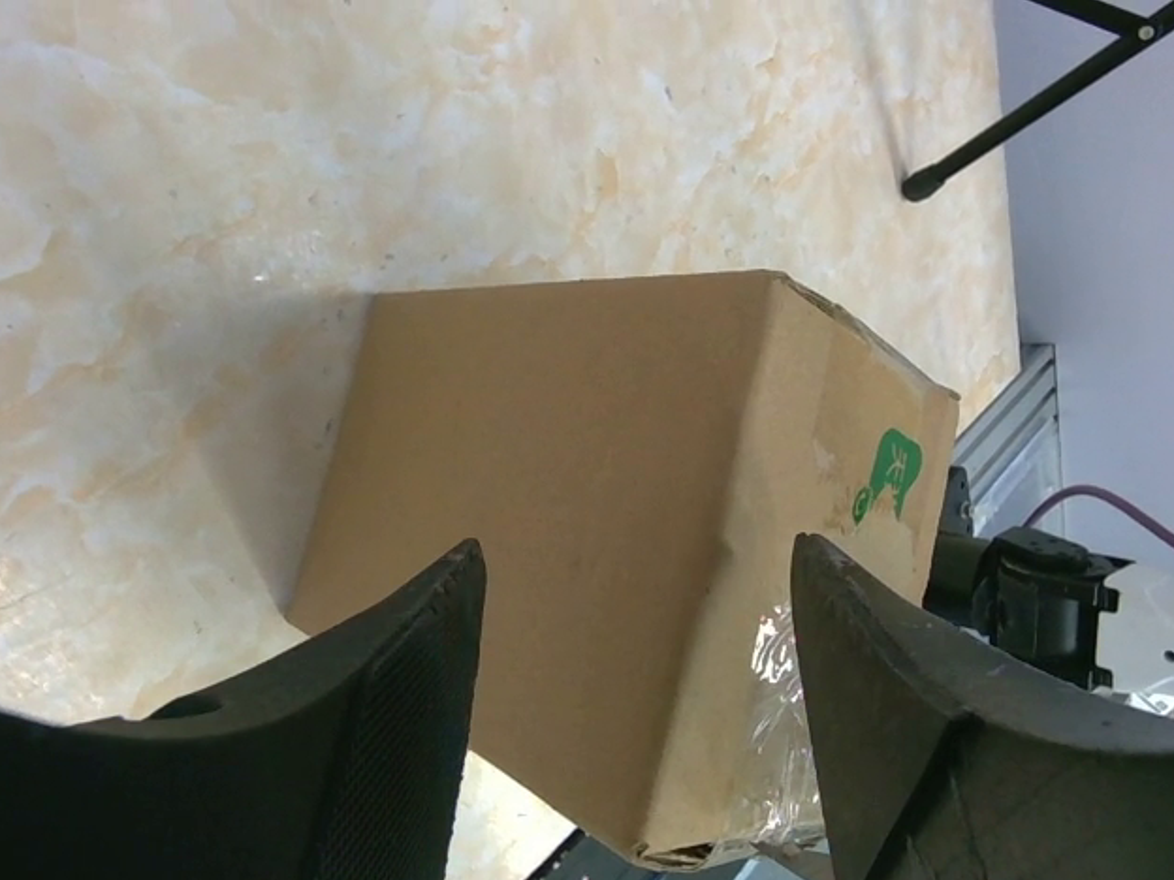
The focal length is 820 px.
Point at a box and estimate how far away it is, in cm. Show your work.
Location: (623, 487)
Edge pixels: (549, 804), (695, 275)
Size in pixels = √((695 - 549)² + (804 - 275)²) = 549 px
Actual size ≈ 11.3 cm
Depth = focal length × actual size / size in pixels = 820 × 11.3 / 549 = 16.9 cm
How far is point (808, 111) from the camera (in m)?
0.457
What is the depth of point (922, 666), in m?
0.087
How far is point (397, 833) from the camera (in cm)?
9.3
